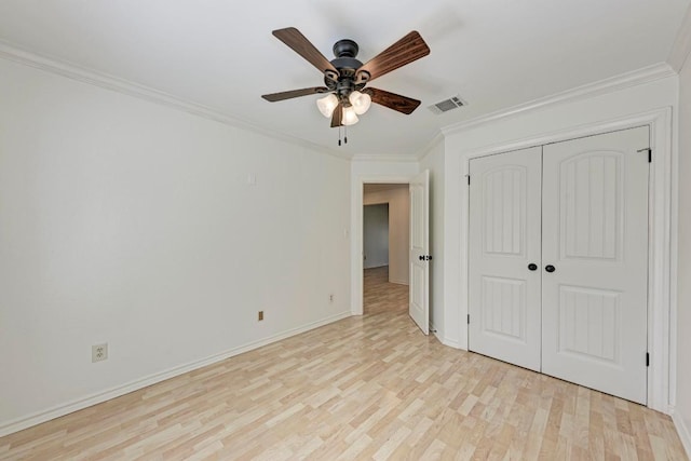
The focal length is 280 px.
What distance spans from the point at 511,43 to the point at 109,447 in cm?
336

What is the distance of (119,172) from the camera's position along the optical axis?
2189mm

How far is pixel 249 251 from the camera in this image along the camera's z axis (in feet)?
9.92

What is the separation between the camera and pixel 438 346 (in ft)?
10.1

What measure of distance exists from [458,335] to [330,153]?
2709mm

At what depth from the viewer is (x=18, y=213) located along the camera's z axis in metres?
1.81

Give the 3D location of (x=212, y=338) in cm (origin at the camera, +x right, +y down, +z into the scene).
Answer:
(-128, 104, 273)

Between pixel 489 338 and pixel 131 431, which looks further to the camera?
pixel 489 338

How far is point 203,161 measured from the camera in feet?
8.78

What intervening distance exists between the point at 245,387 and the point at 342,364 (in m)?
0.87

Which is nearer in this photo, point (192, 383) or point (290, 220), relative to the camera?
point (192, 383)

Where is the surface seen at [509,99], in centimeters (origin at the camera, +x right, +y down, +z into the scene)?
(137, -110, 239)

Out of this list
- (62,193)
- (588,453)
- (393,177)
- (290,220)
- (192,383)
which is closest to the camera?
(588,453)

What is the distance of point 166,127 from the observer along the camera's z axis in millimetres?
2439

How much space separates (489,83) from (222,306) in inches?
119

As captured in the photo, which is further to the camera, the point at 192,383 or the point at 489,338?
the point at 489,338

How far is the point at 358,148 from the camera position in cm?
378

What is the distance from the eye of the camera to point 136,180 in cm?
227

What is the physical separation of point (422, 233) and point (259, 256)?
6.39 feet

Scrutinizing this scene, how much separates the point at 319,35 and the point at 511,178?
2.08 m

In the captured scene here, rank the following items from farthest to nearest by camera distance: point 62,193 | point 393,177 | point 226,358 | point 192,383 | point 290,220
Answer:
point 393,177, point 290,220, point 226,358, point 192,383, point 62,193

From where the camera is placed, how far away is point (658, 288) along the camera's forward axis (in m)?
1.96

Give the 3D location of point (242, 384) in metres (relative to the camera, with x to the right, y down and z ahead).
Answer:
(-0.85, 1.28, 2.35)
